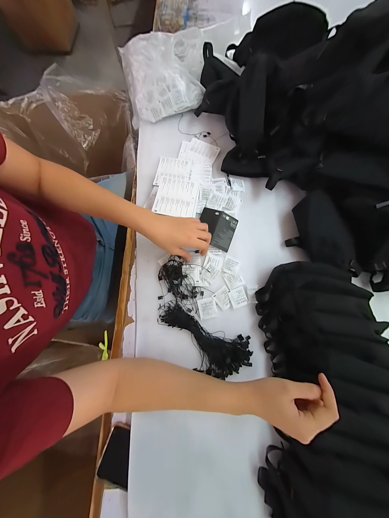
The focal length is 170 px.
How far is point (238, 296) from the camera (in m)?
0.37
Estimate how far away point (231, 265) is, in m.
0.40
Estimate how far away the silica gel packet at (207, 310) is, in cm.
36.7
